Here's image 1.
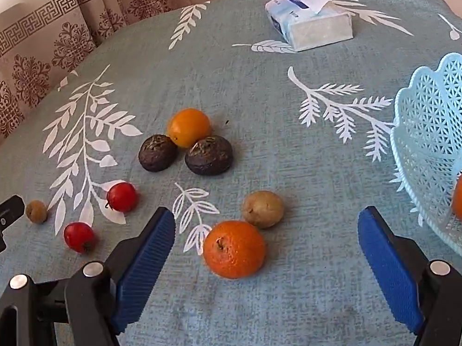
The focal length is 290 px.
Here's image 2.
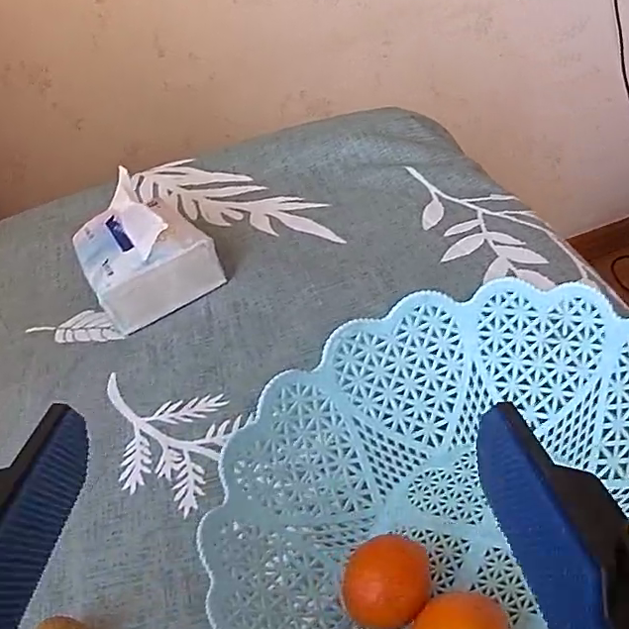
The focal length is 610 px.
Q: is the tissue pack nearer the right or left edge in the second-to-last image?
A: right
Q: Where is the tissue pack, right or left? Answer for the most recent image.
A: left
